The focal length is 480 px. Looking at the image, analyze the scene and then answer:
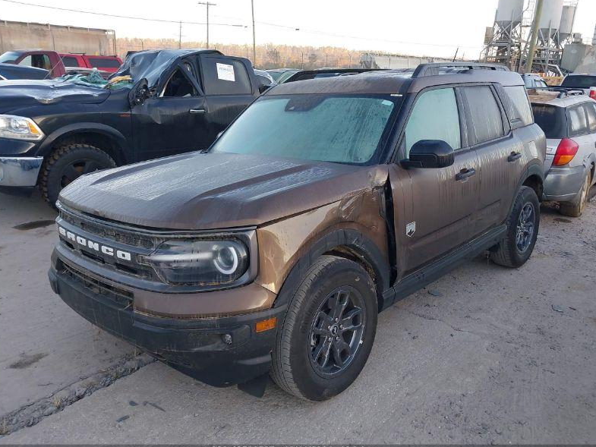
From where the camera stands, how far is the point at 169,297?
7.58 feet

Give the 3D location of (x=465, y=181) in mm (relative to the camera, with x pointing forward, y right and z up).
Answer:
(3670, 1274, 319)

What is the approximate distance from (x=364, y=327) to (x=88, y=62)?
16.7 m

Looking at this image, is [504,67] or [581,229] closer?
[504,67]

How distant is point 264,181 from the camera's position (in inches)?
108

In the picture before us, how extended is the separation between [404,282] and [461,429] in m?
0.98

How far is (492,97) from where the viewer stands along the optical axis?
14.2 ft

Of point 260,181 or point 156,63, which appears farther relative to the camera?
point 156,63

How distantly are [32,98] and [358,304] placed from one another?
4.74 metres

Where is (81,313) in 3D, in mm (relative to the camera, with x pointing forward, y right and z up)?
(2739, -1228, -512)

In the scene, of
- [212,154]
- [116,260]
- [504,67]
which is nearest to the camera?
[116,260]

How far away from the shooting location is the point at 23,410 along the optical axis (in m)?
2.72

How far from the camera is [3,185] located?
535 cm

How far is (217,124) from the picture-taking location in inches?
271

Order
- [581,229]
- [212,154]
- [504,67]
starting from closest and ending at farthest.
[212,154]
[504,67]
[581,229]

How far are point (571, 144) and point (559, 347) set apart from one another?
3777mm

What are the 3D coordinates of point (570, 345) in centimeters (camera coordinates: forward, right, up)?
(353, 199, -89)

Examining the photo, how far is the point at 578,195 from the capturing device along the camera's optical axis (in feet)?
21.6

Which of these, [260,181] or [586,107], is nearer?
[260,181]

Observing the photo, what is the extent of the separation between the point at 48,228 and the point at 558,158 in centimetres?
643

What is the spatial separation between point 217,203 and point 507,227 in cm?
321

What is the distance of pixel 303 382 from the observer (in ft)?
8.51

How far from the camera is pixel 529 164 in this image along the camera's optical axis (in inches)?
184
